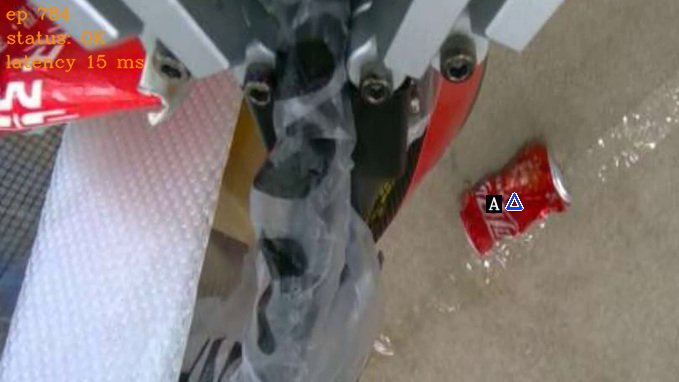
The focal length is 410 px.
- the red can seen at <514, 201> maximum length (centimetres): 11.9
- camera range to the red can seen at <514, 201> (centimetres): 48.4
